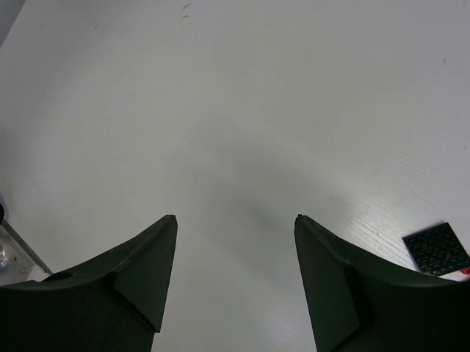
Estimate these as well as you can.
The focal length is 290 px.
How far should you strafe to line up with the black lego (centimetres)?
I'd say 21 cm to the right.
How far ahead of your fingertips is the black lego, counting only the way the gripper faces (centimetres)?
Estimated 6 cm.
